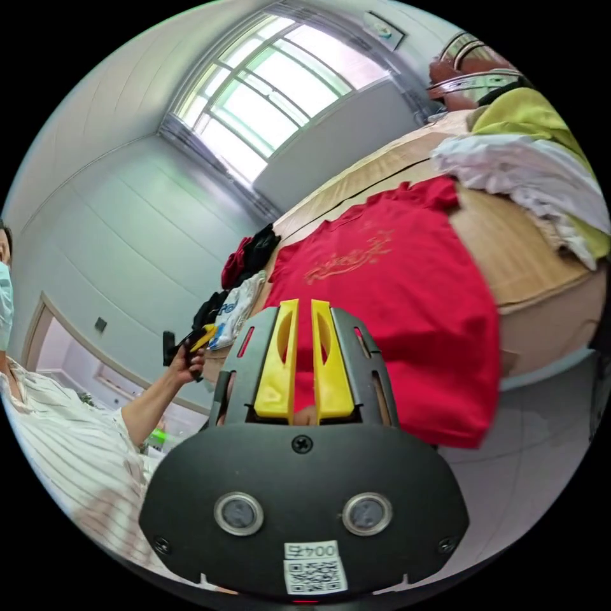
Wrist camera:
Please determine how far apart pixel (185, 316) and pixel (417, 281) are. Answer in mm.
2182 millimeters

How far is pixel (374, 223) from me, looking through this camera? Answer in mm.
531 millimeters

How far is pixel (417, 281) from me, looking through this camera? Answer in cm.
29.8 centimeters

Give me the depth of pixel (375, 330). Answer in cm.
30.1 centimeters

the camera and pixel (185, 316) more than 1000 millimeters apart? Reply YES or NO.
YES

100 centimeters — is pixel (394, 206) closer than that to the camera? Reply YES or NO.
YES

